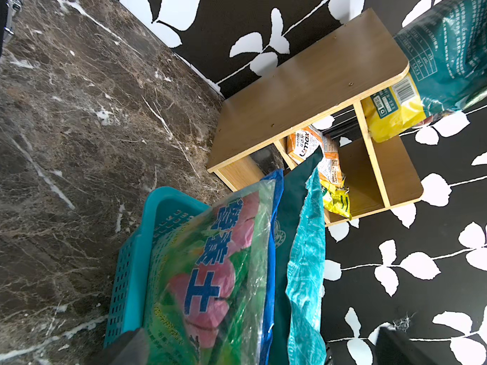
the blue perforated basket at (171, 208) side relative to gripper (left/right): Left.
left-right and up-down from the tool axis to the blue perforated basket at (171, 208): Left by 0.102 m / down by 0.034 m.
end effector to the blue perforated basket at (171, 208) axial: 0.174 m.
